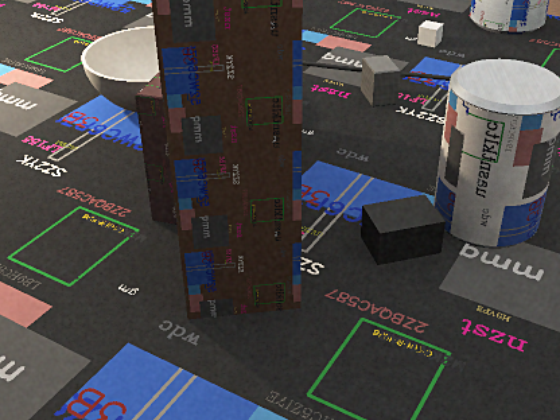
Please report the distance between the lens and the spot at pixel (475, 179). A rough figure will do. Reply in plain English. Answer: Around 473 millimetres.
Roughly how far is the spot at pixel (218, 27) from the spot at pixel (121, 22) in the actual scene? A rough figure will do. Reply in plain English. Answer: About 533 millimetres apart.
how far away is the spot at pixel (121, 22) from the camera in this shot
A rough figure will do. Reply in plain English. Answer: About 840 millimetres.
